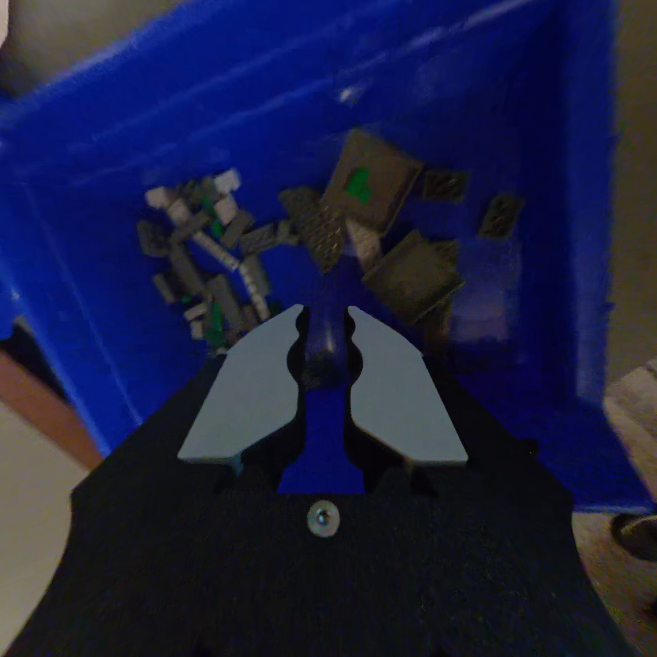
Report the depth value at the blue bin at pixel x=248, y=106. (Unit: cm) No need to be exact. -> 14 centimeters
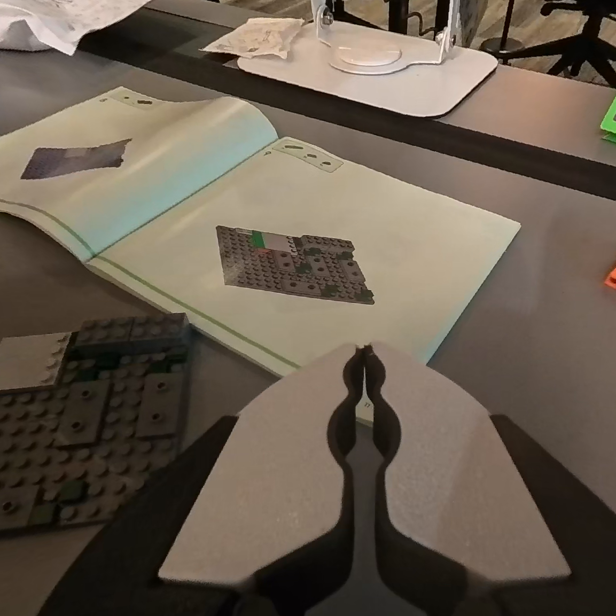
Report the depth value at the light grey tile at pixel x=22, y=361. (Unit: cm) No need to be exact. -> 22 centimeters
